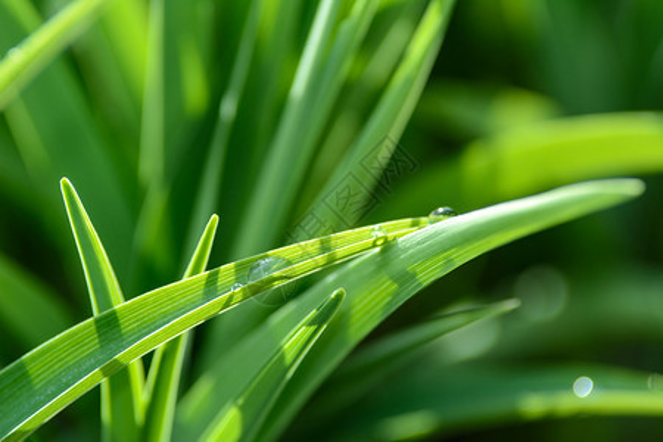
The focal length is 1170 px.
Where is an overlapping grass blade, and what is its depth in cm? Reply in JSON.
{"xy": [411, 342], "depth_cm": 22.5}
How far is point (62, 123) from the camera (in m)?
0.25
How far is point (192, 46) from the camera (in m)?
0.25
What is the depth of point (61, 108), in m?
0.25
